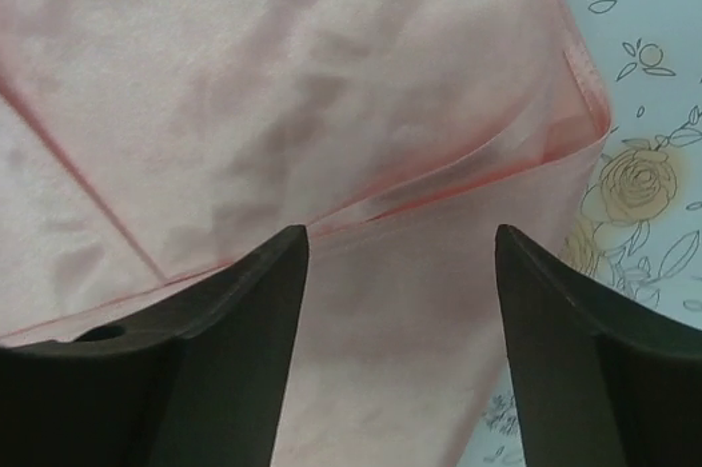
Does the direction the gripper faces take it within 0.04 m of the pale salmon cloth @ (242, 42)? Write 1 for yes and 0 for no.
0
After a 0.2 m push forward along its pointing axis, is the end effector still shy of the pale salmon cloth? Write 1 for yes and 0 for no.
0
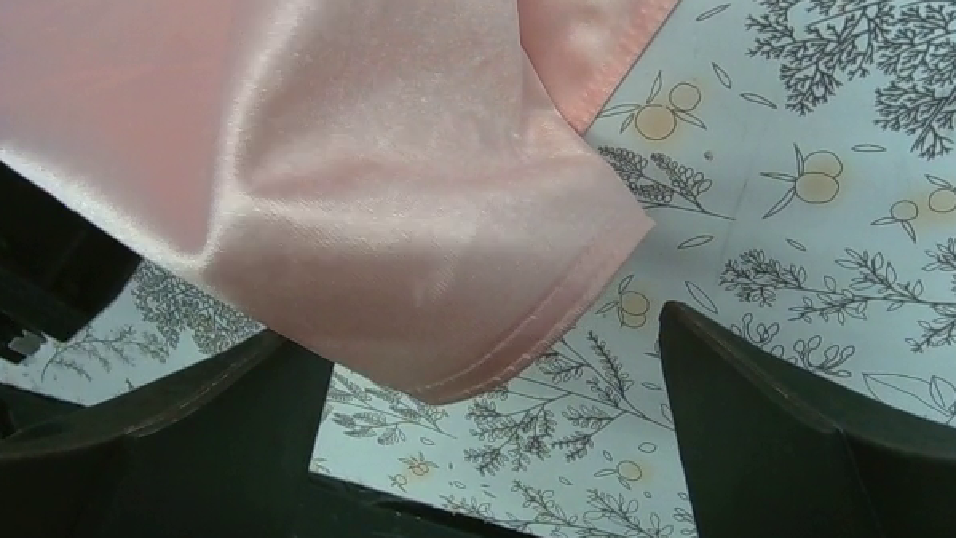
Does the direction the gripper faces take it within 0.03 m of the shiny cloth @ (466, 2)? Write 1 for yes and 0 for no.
0
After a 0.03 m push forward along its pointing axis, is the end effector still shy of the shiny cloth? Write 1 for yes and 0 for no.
1
